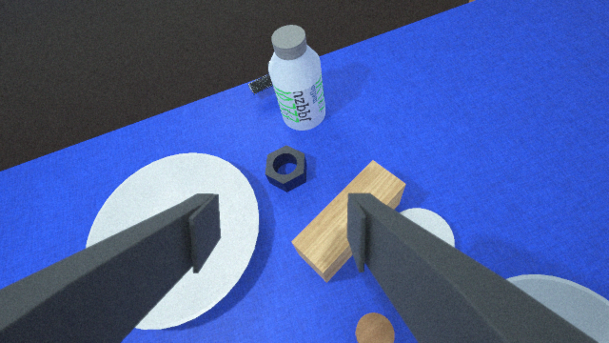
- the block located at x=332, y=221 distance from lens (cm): 26
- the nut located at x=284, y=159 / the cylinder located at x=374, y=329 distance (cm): 18
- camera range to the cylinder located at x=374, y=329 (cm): 23
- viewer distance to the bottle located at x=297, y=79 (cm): 29
